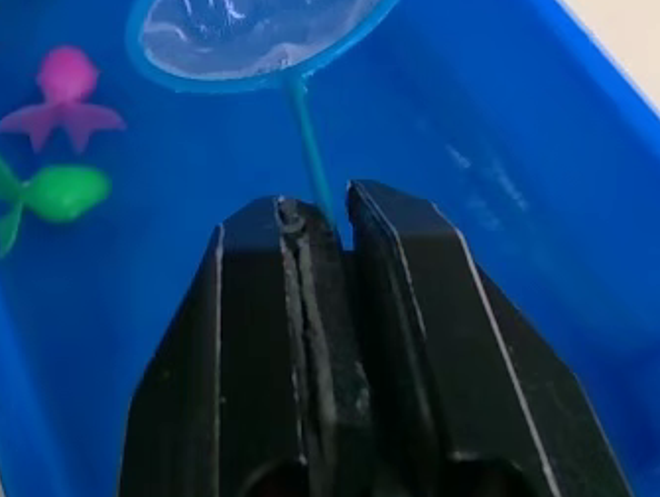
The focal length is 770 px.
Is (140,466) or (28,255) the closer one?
(140,466)

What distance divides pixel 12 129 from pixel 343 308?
19.3 cm

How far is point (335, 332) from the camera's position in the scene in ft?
0.228

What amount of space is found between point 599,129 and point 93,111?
15.9cm

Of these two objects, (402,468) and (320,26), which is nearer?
(402,468)

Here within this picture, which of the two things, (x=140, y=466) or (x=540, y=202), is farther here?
(x=540, y=202)

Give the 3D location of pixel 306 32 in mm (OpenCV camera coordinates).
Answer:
(-6, -54, 191)

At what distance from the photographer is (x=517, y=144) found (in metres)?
0.268

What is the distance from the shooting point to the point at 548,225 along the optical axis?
267mm

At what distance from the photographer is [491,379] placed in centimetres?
6.4

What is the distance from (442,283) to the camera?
0.070 m

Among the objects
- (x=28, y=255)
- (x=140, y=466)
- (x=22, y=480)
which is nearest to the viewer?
(x=140, y=466)

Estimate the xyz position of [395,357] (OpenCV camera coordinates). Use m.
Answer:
(0.005, 0.009, 0.066)

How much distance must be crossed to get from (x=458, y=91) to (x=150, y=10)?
0.128 meters

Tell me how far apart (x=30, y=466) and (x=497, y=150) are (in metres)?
0.189

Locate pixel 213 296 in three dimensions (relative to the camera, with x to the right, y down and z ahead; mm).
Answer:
(-10, 4, 68)

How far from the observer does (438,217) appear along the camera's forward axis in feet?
0.261

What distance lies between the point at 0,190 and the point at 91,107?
1.55 inches

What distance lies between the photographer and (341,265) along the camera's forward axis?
7.9cm

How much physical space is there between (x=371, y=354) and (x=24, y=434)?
0.342 feet

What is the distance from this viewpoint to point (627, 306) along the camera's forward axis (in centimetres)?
25.2

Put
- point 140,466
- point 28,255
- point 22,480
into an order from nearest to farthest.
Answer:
point 140,466, point 22,480, point 28,255

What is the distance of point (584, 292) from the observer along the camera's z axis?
26.2 cm
